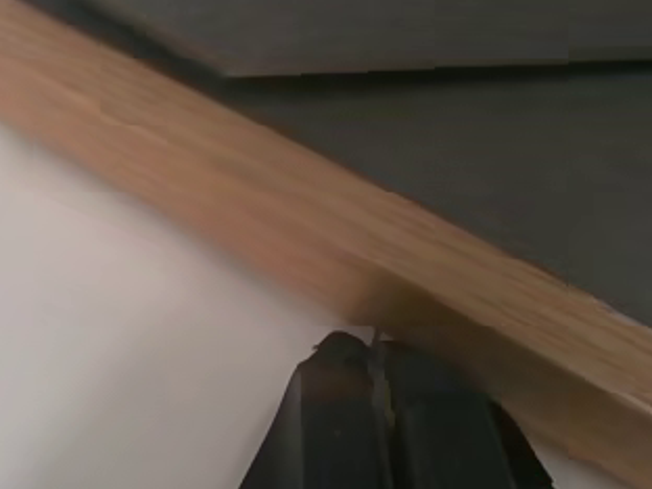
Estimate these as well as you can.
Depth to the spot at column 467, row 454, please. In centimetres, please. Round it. Maybe 7 centimetres.
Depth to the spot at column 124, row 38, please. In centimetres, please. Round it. Maybe 10 centimetres.
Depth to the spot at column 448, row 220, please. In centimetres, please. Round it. Maybe 9 centimetres.
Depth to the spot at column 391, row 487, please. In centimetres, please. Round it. Maybe 7 centimetres.
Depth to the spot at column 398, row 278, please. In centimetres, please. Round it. Maybe 9 centimetres.
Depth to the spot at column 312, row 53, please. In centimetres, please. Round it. Maybe 10 centimetres.
